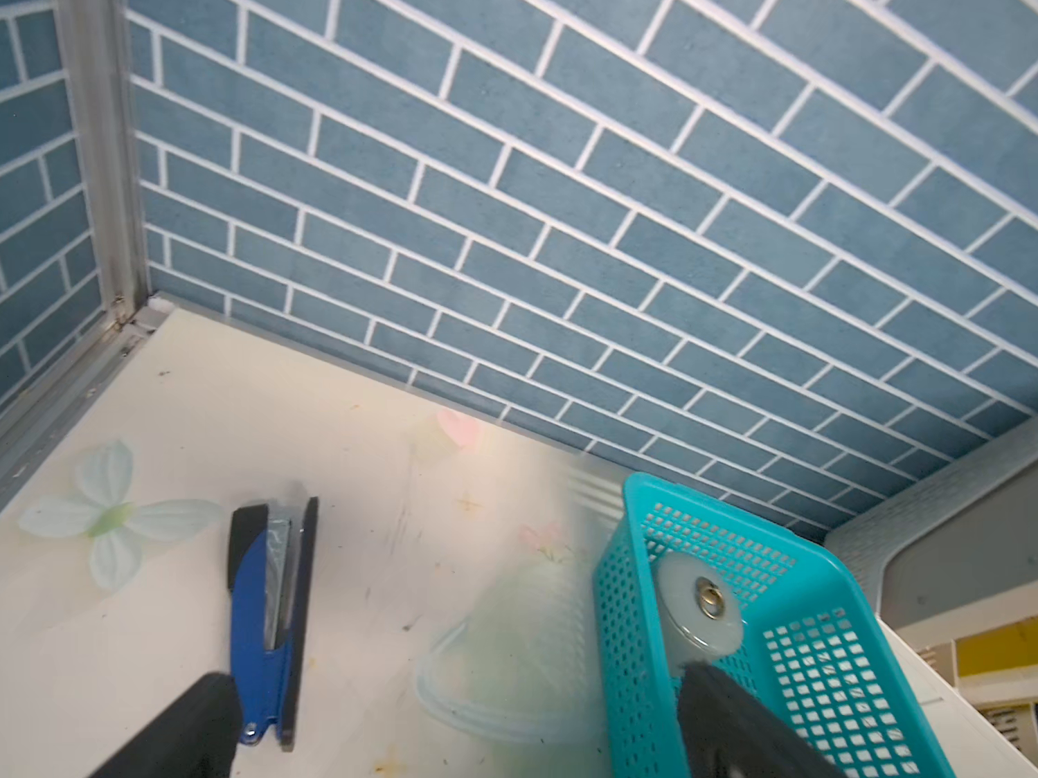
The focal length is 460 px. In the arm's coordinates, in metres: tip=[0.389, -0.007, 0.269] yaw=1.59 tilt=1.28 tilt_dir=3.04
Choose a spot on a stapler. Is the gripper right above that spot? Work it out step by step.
Stapler: at (272, 615)
Where the gripper would land: below the image
Error right in the image ≈ -0.034 m
Error up in the image ≈ 0.100 m
Image right, in the arm's axes = (cos(yaw), sin(yaw)) = (cos(1.59), sin(1.59)) = (-0.019, 1.000)
Image up, in the arm's axes = (-sin(yaw), cos(yaw)) = (-1.000, -0.019)
Move = error right × image right + error up × image up = -0.034 × (-0.019, 1.000) + 0.100 × (-1.000, -0.019) = (-0.099, -0.036) m
Goal = tip + move = (0.389, -0.007) + (-0.099, -0.036) = (0.290, -0.043) m
Distance to move = √((-0.099)² + (-0.036)²) = 0.105 m
Lined up (within 0.02 m)? 0.105 ≥ 0.02, so no
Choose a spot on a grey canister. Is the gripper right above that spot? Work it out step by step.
Grey canister: at (698, 615)
Where the gripper would land: below the image
Error right in the image ≈ 0.269 m
Error up in the image ≈ 0.119 m
Image right, in the arm's axes = (cos(yaw), sin(yaw)) = (cos(1.59), sin(1.59)) = (-0.019, 1.000)
Image up, in the arm's axes = (-sin(yaw), cos(yaw)) = (-1.000, -0.019)
Move = error right × image right + error up × image up = 0.269 × (-0.019, 1.000) + 0.119 × (-1.000, -0.019) = (-0.124, 0.267) m
Goal = tip + move = (0.389, -0.007) + (-0.124, 0.267) = (0.265, 0.260) m
Distance to move = √((-0.124)² + 0.267²) = 0.294 m
Lined up (within 0.02 m)? 0.294 ≥ 0.02, so no
